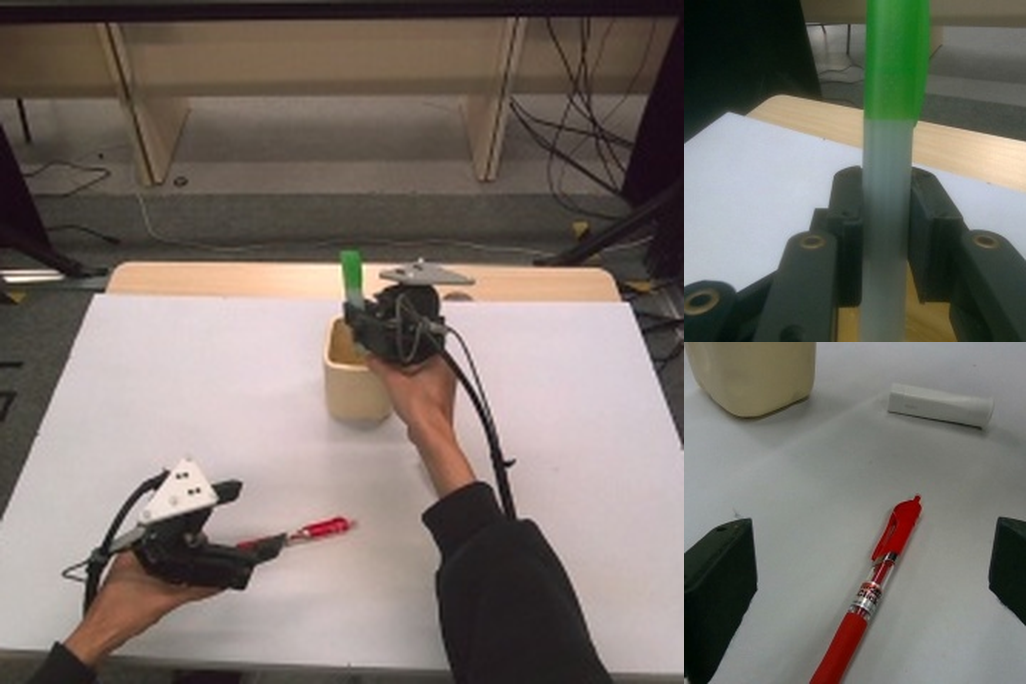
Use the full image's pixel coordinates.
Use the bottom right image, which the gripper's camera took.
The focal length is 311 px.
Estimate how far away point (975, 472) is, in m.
0.24
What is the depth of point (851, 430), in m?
0.26
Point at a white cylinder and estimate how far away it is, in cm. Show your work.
Pixel: (942, 402)
Endpoints: (889, 397), (991, 413)
Size in the image = sqrt((991 - 889)^2 + (413 - 397)^2) = 103 px
True size: about 8.8 cm
Depth = focal length * true size / size in the image = 311 * 8.8 / 103 = 26.6 cm
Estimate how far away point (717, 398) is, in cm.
24.5
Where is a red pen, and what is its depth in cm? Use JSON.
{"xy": [875, 584], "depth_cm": 16.0}
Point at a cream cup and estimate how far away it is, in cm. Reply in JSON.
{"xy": [750, 373], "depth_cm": 21.5}
